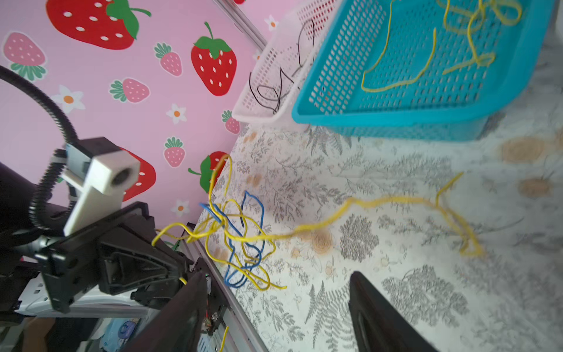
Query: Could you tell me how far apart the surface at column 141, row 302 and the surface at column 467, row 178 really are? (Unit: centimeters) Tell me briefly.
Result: It's about 54.4 centimetres.
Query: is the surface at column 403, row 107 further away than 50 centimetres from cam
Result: No.
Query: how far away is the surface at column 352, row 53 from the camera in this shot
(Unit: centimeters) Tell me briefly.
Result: Approximately 37.8 centimetres.
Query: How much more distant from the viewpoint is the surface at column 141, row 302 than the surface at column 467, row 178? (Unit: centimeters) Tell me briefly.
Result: Just about 15.0 centimetres.
